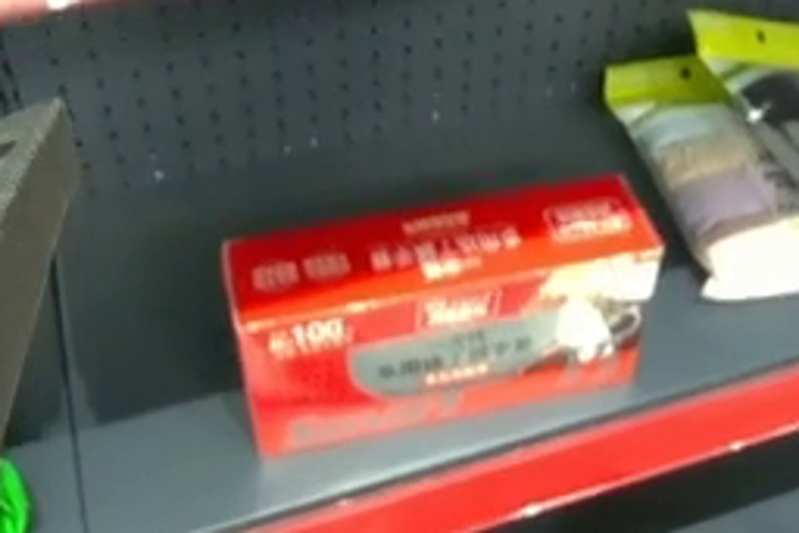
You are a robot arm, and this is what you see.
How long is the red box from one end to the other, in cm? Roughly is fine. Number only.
23

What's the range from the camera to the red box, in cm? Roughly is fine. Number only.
56

